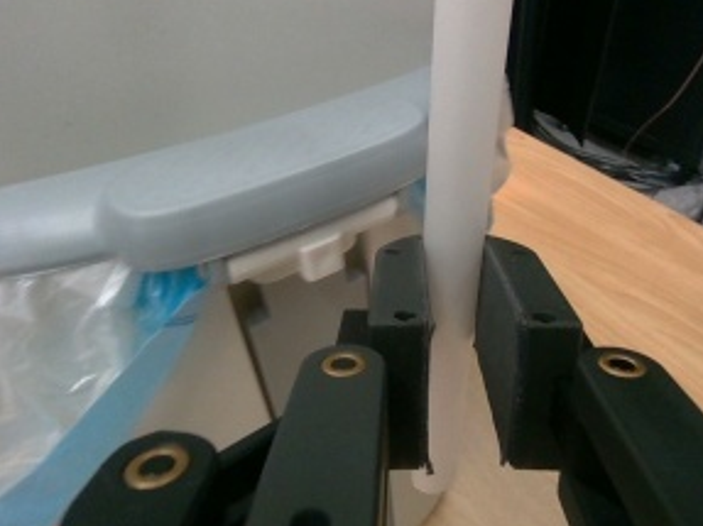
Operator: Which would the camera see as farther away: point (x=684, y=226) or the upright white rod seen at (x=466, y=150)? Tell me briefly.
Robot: It's point (x=684, y=226).
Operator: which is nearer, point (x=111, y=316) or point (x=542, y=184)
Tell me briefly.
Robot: Looks like point (x=111, y=316).
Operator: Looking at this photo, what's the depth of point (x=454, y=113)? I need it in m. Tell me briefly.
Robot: Depth: 0.087 m.
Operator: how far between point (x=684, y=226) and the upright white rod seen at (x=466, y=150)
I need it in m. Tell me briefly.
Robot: 0.478 m
